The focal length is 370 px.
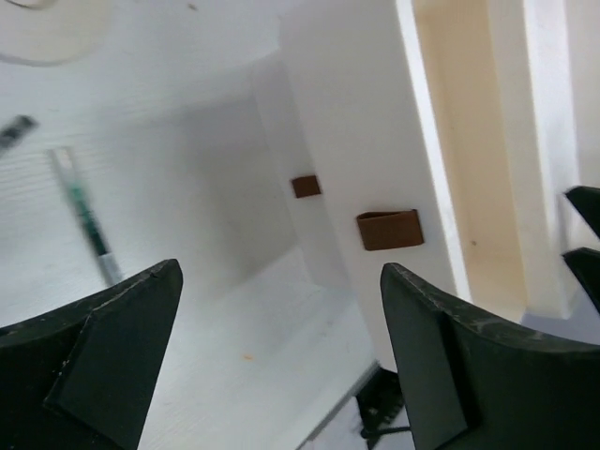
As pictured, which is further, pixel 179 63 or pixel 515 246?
pixel 179 63

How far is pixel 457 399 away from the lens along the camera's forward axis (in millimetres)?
81

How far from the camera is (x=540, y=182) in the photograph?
23.9cm

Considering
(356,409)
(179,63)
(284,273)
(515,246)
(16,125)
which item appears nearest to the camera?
(16,125)

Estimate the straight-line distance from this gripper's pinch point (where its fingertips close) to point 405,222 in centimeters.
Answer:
8.4

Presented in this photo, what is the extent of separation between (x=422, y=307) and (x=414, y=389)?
0.027m

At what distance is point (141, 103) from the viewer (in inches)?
11.97

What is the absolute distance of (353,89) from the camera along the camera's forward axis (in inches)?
7.49

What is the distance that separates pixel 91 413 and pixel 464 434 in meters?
0.085

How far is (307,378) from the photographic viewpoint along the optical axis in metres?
0.440

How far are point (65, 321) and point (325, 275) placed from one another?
353mm

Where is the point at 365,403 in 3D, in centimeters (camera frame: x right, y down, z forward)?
(10.2, 24.6, 51.5)

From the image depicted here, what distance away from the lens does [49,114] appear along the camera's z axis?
258 mm

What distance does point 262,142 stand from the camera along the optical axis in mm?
393

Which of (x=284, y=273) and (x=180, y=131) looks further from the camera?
(x=284, y=273)

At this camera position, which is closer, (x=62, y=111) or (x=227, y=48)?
(x=62, y=111)

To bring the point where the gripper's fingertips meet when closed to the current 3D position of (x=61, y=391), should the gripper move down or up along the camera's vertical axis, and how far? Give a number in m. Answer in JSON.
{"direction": "down", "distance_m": 0.017}

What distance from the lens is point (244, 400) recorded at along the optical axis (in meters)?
0.376

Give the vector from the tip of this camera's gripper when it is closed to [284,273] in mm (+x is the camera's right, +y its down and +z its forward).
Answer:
(-4, 34, 266)

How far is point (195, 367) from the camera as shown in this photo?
0.338 meters

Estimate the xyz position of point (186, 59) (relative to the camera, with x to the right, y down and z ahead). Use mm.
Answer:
(-97, -153, 332)

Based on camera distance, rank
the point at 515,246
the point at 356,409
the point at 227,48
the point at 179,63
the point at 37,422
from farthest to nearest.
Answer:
1. the point at 356,409
2. the point at 227,48
3. the point at 179,63
4. the point at 515,246
5. the point at 37,422

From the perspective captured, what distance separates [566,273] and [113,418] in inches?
12.07

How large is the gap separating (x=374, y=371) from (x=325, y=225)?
0.270 meters

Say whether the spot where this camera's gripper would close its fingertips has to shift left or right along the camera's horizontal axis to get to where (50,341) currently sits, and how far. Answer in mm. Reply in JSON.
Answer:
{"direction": "left", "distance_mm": 43}

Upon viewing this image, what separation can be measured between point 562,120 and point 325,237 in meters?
0.238

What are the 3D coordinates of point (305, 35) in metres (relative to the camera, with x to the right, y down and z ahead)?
(0.007, -0.104, 0.196)
